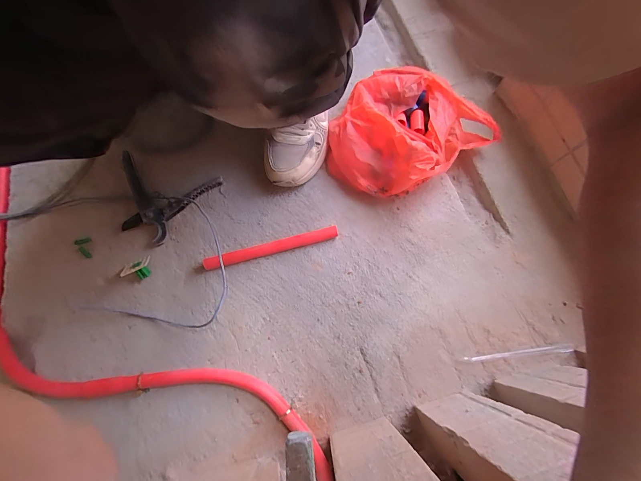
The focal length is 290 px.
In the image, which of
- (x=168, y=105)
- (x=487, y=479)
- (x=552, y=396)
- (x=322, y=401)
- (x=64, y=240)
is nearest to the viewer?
(x=487, y=479)

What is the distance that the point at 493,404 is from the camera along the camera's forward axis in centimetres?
36.8

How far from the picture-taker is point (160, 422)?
43.7 centimetres

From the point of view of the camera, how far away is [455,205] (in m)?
0.550

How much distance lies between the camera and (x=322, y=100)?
0.248 m

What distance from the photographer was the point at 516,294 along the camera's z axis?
19.89 inches

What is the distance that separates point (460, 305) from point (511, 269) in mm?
119

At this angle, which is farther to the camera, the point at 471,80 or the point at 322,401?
the point at 471,80

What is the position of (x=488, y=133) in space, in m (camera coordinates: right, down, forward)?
(0.312, -0.198, 0.543)

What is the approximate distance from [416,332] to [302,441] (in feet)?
0.978

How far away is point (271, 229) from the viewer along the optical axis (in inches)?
20.72

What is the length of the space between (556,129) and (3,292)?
38.83 inches

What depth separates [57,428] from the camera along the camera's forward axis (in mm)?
240

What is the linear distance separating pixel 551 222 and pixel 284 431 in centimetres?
58.2

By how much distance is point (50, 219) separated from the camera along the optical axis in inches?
20.51

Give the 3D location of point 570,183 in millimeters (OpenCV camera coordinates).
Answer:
(430, -97, 501)

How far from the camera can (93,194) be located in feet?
1.762

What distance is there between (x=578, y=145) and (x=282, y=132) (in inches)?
19.17

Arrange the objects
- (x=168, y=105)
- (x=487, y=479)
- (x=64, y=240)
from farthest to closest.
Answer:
(x=168, y=105) → (x=64, y=240) → (x=487, y=479)

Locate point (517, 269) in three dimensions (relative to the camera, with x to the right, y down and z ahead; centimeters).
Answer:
(35.0, 5.2, 51.7)

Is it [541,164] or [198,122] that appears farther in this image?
[198,122]

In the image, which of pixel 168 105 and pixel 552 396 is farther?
pixel 168 105

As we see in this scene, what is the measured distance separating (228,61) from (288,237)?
1.250ft
